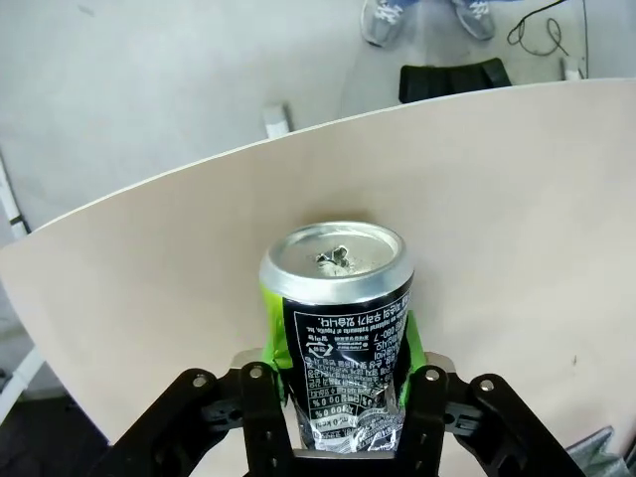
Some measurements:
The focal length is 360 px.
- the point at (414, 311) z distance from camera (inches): 6.3
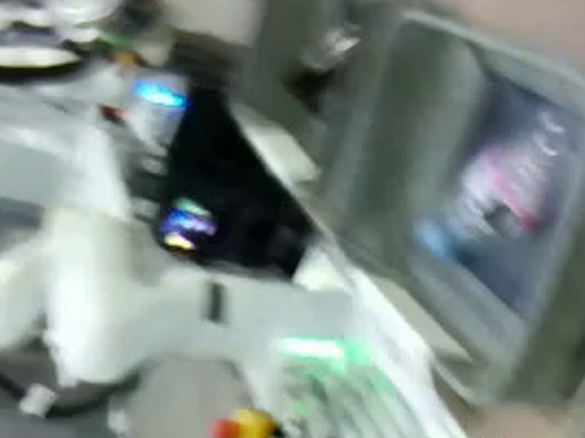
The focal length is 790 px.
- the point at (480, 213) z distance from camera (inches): 26.6
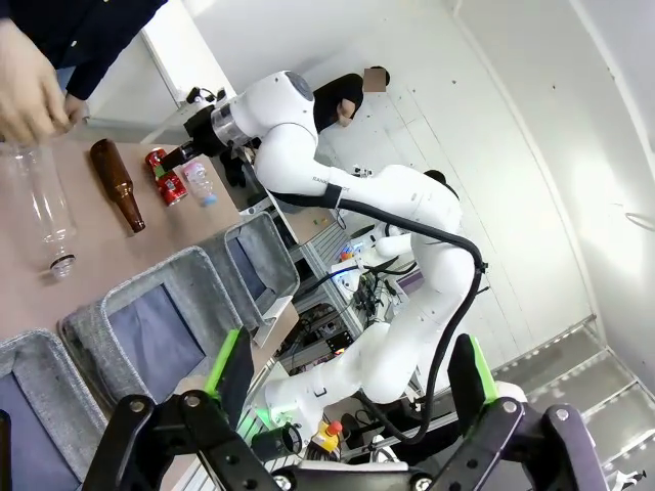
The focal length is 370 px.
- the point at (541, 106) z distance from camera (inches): 97.7
